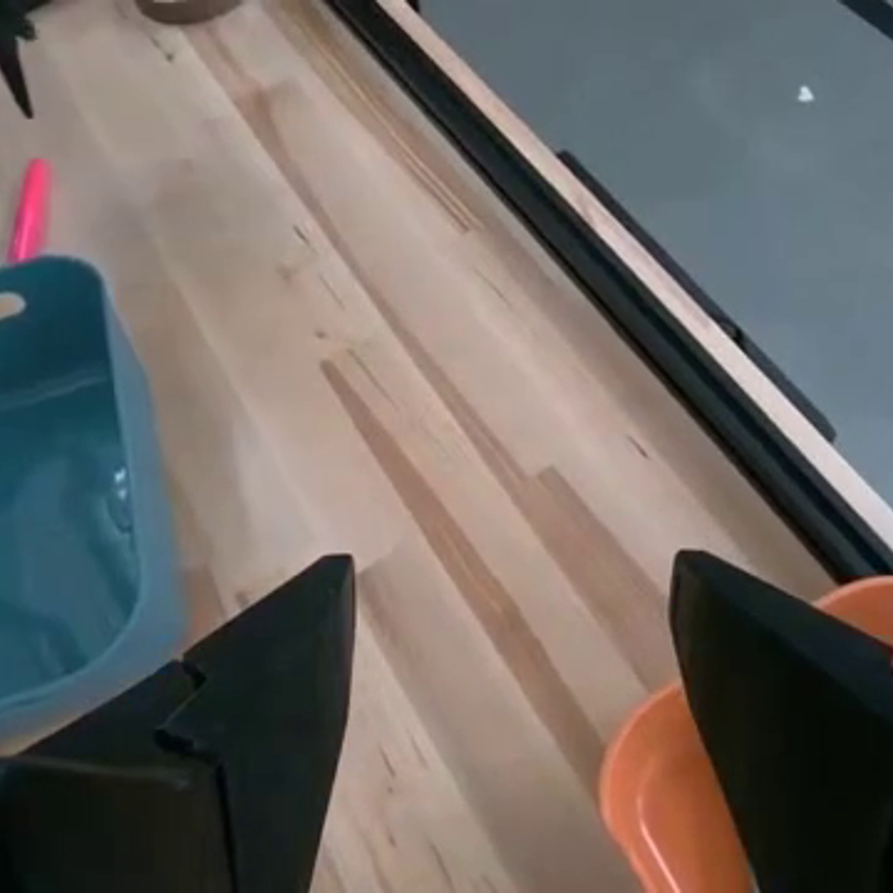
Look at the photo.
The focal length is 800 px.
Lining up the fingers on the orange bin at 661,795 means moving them 74 millimeters right and 187 millimeters down.
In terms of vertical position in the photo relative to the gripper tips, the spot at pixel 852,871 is further down.
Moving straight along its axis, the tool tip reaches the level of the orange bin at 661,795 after 155 millimeters.
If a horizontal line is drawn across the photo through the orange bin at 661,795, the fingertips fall above it.
